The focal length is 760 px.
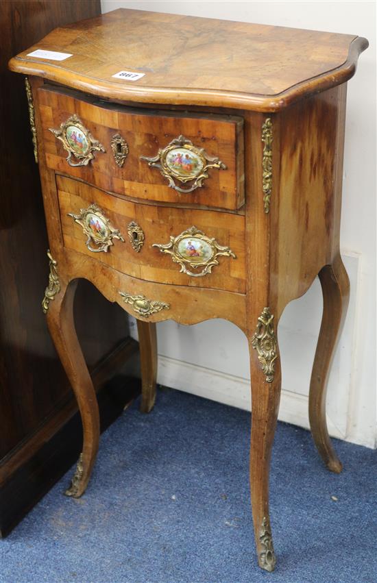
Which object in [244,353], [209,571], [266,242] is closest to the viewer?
[266,242]

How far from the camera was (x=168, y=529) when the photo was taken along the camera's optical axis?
1622 mm

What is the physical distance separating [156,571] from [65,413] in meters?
0.44

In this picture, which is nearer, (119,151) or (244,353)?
(119,151)

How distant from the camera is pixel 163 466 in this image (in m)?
1.79

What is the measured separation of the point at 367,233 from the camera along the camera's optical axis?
158cm

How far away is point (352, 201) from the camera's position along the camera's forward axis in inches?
61.4

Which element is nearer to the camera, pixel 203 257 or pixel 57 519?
pixel 203 257

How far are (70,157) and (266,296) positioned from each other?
409 millimetres

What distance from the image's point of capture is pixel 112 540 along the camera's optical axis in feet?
5.26

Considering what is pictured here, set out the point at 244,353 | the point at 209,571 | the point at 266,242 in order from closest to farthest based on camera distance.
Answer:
the point at 266,242 → the point at 209,571 → the point at 244,353

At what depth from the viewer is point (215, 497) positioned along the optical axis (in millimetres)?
1697

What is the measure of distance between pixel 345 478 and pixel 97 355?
2.17 ft

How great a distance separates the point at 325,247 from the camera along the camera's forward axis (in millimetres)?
1436

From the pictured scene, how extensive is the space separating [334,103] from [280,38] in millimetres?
160

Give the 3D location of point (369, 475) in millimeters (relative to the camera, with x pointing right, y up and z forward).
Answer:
(411, -419, 1729)

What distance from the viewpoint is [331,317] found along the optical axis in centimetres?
158

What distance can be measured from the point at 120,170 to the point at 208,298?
0.26 metres

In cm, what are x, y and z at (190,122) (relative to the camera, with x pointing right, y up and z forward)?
(0, 25, 114)

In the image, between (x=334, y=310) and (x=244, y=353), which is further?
(x=244, y=353)

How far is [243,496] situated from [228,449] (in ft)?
0.50

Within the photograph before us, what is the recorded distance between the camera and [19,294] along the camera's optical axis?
1.59 m

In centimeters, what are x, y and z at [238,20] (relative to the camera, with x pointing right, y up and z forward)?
(10, 55, 154)
